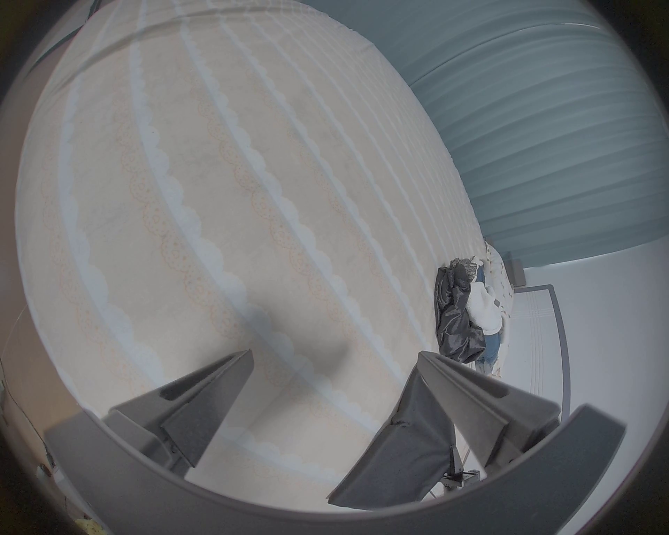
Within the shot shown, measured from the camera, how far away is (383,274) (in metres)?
0.223

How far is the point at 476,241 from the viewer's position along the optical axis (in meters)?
0.737

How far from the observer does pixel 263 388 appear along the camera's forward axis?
116mm

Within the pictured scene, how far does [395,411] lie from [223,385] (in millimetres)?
246

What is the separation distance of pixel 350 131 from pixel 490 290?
1.453 ft

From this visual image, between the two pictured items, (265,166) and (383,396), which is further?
(383,396)

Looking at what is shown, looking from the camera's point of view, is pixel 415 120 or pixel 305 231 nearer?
pixel 305 231

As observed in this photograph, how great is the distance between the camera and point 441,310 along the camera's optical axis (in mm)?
307

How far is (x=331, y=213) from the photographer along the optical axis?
0.185 m

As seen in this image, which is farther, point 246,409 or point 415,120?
point 415,120

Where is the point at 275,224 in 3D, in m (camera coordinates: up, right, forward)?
(0.036, -0.049, 0.145)

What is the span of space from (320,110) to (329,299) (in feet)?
0.832

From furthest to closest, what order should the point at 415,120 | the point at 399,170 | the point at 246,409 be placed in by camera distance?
the point at 415,120
the point at 399,170
the point at 246,409

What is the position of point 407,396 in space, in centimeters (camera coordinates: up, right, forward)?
(-17.7, 10.1, 20.6)

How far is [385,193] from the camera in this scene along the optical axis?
0.260 m

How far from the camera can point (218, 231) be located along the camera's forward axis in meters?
0.116

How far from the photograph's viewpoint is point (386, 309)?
21.7cm

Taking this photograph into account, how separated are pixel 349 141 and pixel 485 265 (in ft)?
1.691

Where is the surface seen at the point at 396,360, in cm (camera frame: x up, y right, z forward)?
(-12.4, 8.4, 21.8)

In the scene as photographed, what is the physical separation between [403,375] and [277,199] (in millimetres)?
270

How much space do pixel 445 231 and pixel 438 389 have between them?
0.454 meters

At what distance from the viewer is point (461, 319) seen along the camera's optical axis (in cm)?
30.2

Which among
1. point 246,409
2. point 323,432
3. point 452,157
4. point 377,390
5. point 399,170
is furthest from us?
point 452,157
